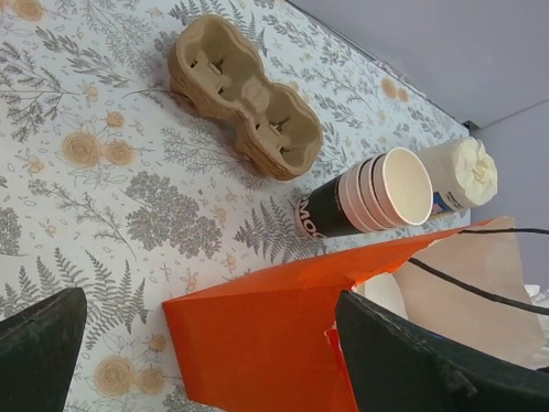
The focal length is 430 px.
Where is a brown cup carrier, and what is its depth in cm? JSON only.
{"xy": [283, 156], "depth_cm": 55.7}
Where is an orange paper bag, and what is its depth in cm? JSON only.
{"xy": [259, 356], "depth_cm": 33.7}
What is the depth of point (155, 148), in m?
0.503
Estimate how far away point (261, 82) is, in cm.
52.5
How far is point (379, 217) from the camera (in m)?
0.480
